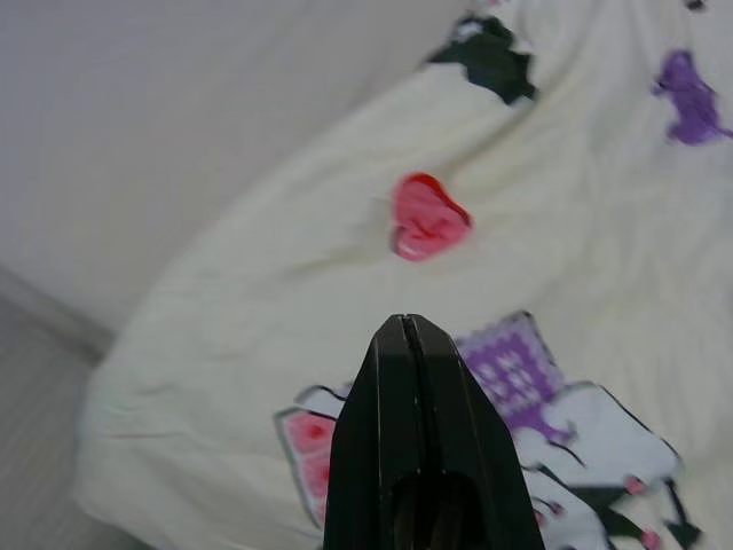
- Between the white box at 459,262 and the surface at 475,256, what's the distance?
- I can't tell, because I don't see any white box.
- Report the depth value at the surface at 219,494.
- I'd say 312 millimeters.
